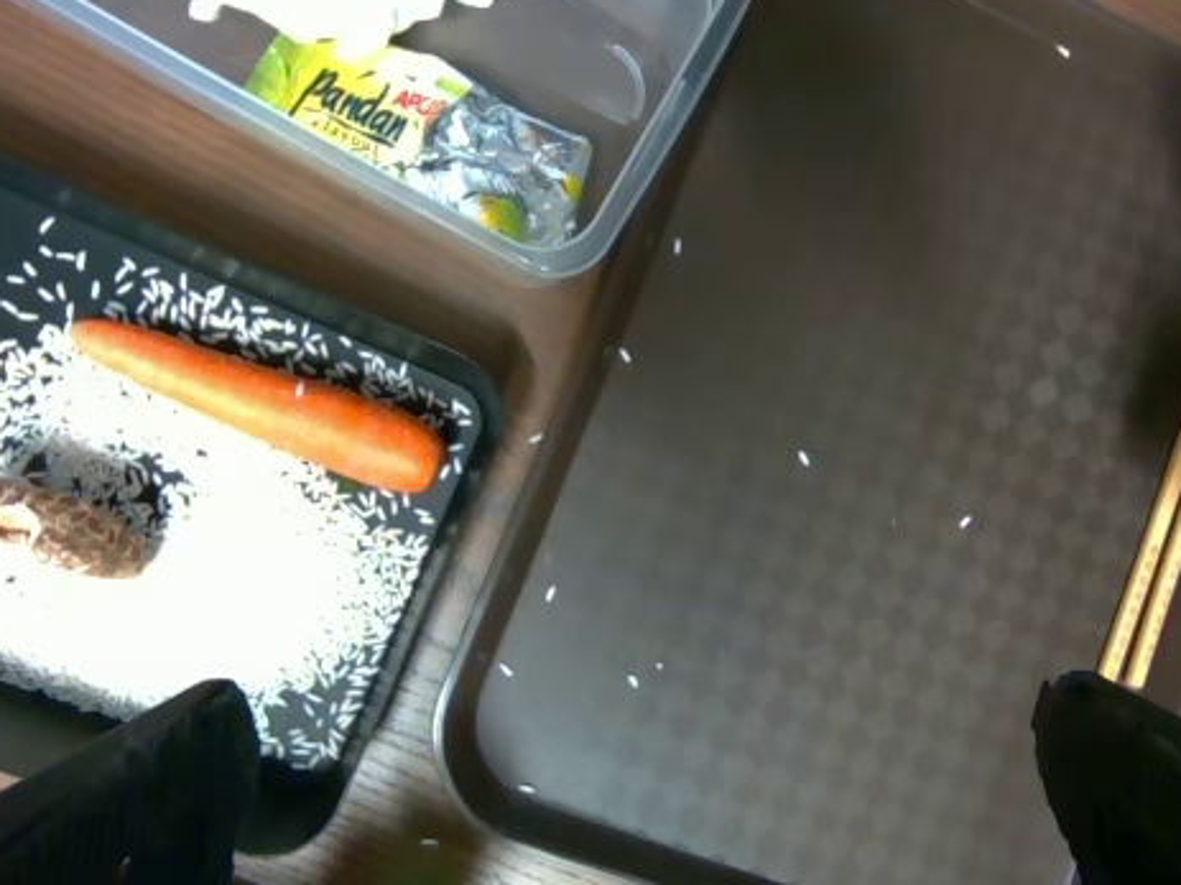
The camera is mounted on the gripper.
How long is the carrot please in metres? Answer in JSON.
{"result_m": 0.142}
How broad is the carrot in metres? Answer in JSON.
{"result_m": 0.023}
